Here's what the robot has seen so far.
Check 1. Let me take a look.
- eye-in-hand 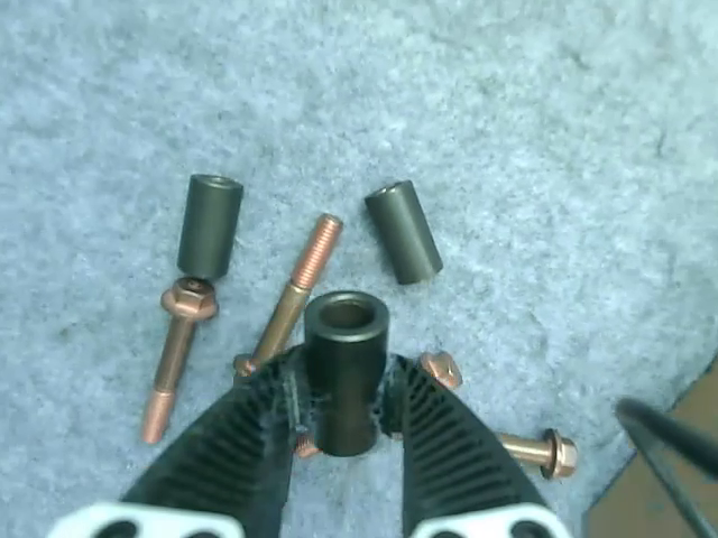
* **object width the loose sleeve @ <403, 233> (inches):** 0.7
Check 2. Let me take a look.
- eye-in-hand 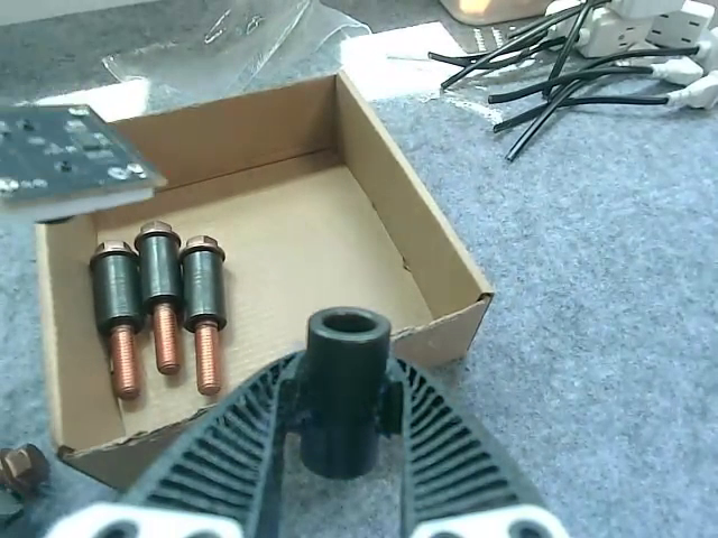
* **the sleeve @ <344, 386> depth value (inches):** 4.4
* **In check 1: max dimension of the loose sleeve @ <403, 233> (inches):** 1.4
